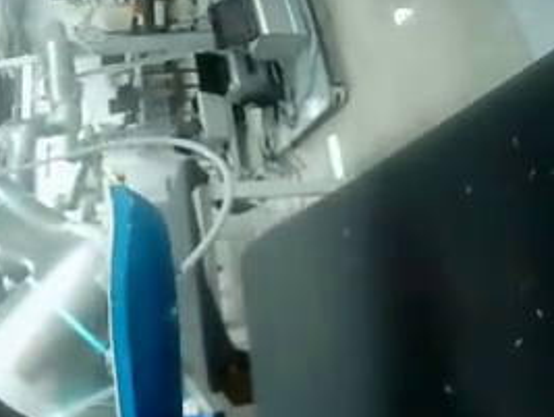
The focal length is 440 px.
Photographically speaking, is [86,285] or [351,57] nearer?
[86,285]

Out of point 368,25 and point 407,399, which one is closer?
point 407,399

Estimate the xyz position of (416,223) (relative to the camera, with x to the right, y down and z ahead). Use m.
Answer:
(0.085, 0.006, 0.258)

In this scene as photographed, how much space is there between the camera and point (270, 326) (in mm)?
553

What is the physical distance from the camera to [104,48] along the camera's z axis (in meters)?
1.804

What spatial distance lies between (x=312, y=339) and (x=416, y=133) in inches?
42.97

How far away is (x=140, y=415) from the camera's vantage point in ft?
0.244

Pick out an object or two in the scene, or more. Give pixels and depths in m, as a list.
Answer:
- insole [137, 362]: 0.077 m

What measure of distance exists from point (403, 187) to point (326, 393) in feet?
0.720

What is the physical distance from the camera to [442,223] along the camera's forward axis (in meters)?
0.234

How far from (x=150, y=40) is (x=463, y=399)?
2.015 metres

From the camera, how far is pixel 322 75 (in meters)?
1.764

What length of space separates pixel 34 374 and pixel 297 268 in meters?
0.277

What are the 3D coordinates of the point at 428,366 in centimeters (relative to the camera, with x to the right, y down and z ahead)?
(9.7, 8.9, 24.5)

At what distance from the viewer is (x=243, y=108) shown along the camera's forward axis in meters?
3.067

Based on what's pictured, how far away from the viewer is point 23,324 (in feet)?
0.972

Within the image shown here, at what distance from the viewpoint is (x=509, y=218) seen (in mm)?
185
